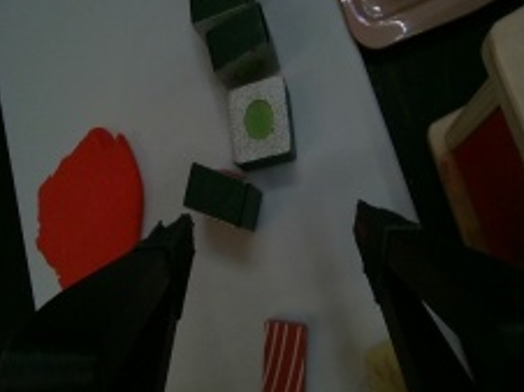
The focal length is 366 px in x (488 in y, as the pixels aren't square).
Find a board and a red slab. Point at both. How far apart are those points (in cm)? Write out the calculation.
Board: at (121, 26), depth ≈ 27.1 cm
Red slab: at (89, 200), depth ≈ 25.3 cm
Difference across the image ≈ 9.8 cm
Depth difference = 27.1 - 25.3 = 1.8 cm
Distance = √(difference across the image² + depth difference²) = √(9.8² + 1.8²) = 10.0 cm
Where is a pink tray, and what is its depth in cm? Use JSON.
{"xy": [399, 3], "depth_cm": 22.0}
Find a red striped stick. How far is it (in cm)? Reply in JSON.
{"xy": [281, 379], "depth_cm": 20.8}
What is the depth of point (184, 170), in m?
0.244
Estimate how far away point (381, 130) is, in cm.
21.7
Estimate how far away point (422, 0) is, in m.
0.215
